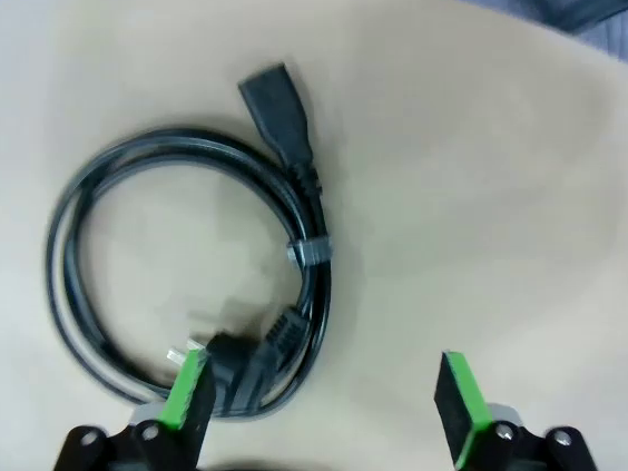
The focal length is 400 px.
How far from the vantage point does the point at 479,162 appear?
7.23 inches

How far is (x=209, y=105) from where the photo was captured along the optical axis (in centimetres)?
17.7

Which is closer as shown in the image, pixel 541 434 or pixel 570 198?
pixel 570 198

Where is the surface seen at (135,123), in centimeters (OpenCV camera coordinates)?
(-8.7, -5.5, 17.8)

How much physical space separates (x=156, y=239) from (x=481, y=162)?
0.543ft

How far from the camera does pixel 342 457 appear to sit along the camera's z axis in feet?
0.745

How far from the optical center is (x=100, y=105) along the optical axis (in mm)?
175

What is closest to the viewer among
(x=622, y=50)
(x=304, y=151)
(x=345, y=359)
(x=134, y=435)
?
(x=134, y=435)

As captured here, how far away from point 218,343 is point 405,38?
169mm

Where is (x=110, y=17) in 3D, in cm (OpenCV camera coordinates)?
(-10.2, -11.1, 16.4)

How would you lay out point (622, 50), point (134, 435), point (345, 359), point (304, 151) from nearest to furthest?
point (134, 435) < point (304, 151) < point (345, 359) < point (622, 50)

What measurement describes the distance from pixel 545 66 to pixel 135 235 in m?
0.228

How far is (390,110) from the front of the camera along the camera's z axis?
0.178 meters

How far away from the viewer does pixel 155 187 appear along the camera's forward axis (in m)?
0.186

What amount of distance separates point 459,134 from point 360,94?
0.051 m

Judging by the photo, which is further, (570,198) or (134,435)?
(570,198)

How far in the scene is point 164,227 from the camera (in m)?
0.190

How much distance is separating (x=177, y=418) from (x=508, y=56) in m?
0.206

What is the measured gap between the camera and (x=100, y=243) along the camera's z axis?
0.630ft

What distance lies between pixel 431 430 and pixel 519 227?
134mm

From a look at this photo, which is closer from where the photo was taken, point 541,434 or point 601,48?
point 541,434

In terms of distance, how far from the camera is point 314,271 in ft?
0.601

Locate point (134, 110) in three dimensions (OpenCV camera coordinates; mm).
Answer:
(-87, -61, 176)
